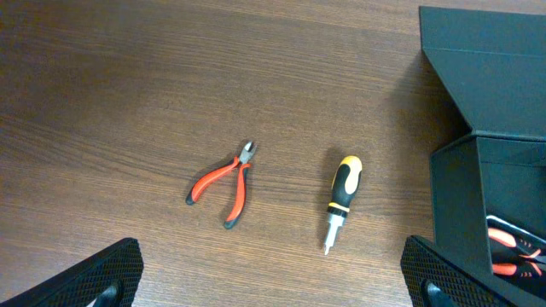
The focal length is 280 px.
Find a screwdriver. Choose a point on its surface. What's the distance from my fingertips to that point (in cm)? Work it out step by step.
Where the fingertips would meet: pixel (270, 251), depth ≈ 9.5 cm
Screwdriver: pixel (343, 200), depth ≈ 32.0 cm
Forward = object depth - fingertip depth = 32.0 - 9.5 = 22.5 cm
Right of the fingertips ≈ 8.2 cm
Down from the fingertips ≈ 2.0 cm
Distance = sqrt(forward^2 + right^2 + down^2) = sqrt(22.5^2 + 8.2^2 + 2.0^2) = 24.0 cm
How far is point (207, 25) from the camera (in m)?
0.42
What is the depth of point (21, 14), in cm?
41.9
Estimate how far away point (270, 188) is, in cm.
34.9
